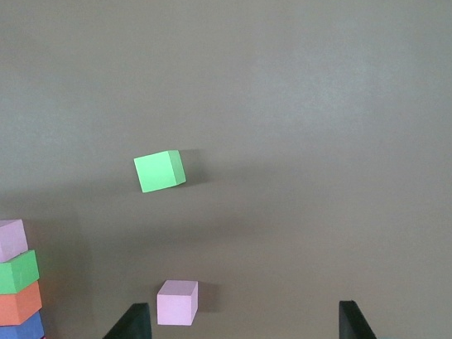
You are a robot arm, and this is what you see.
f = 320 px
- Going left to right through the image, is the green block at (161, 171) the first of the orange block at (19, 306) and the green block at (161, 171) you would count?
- no
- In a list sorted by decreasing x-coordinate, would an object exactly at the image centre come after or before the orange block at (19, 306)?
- before
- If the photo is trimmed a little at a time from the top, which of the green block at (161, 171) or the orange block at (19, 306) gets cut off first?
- the green block
